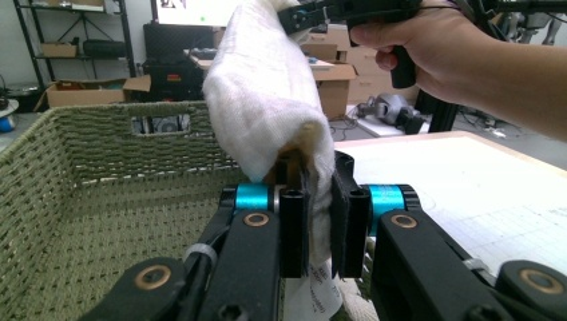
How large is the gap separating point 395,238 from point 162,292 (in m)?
0.049

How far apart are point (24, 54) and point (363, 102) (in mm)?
3155

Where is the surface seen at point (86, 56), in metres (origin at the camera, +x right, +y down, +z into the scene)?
(-1.770, -0.931, 2.579)

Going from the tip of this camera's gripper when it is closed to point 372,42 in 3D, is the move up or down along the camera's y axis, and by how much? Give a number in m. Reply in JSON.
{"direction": "up", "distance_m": 0.120}

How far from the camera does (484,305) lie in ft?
0.152

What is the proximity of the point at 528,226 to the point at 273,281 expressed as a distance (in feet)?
1.673

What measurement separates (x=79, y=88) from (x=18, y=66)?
640mm

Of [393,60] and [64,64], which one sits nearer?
[393,60]

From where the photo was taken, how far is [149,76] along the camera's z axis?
265.6 cm

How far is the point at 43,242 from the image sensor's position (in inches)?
11.83

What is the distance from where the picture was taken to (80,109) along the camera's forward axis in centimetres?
37.7

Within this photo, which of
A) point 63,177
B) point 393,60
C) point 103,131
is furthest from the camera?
point 103,131

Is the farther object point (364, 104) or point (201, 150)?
point (364, 104)

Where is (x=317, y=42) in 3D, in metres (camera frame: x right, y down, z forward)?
(0.316, -1.108, 2.707)

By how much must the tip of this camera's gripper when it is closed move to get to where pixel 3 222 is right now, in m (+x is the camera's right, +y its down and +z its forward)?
(-0.242, 0.044, 0.126)

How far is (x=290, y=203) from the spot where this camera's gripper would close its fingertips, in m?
0.036

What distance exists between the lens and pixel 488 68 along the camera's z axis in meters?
0.232

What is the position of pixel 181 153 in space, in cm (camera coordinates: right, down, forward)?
(-15.7, -1.2, 44.5)

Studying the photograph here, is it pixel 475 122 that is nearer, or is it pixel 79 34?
pixel 79 34

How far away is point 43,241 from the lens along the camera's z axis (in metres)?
0.301

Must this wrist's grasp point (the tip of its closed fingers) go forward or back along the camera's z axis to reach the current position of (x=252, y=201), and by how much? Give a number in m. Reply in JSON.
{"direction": "back", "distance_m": 0.029}

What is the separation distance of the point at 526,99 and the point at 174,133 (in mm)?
409

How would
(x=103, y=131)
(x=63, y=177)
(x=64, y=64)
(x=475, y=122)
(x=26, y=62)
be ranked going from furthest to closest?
(x=475, y=122) → (x=64, y=64) → (x=26, y=62) → (x=103, y=131) → (x=63, y=177)

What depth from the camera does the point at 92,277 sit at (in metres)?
0.283

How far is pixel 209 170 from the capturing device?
1.527ft

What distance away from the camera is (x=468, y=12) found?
0.852 feet

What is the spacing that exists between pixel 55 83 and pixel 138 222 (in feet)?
8.829
